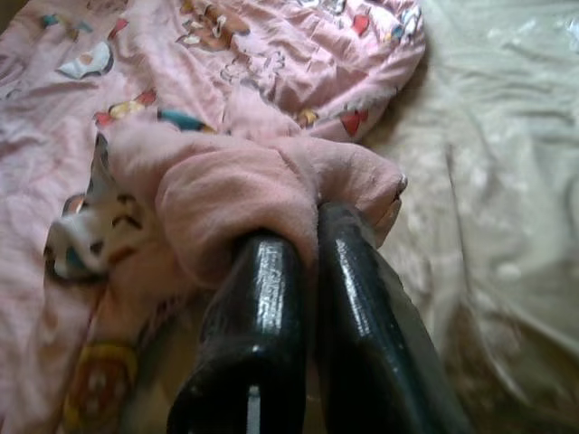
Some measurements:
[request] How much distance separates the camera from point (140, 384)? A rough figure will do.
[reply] 29 centimetres
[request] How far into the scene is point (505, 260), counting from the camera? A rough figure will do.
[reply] 32 centimetres
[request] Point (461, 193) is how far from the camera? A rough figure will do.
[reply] 38 centimetres
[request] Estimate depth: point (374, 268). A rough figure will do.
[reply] 6 centimetres
